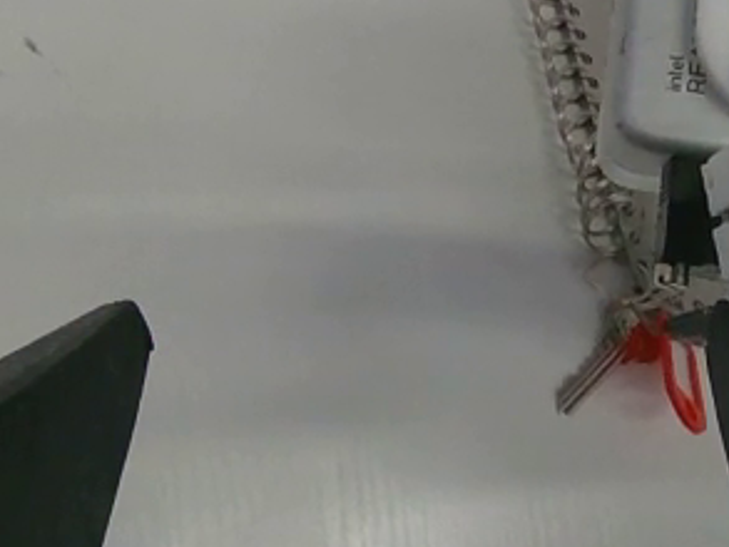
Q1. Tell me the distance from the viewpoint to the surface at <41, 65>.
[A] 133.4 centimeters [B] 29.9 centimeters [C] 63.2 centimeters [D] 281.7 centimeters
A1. B

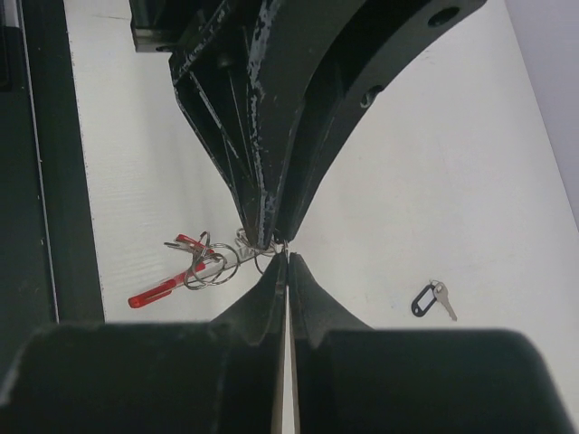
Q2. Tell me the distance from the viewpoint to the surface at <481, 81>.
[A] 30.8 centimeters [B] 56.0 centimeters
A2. B

